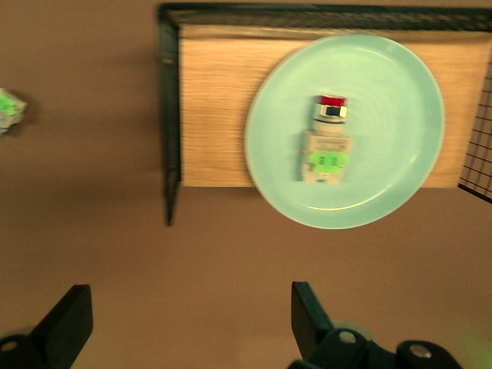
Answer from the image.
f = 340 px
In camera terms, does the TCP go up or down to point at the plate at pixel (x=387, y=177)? Up
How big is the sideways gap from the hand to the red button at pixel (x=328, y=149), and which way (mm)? Right by 110 mm
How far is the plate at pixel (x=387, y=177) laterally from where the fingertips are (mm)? Right by 183 mm
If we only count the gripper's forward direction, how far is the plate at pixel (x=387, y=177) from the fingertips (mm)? 177 mm
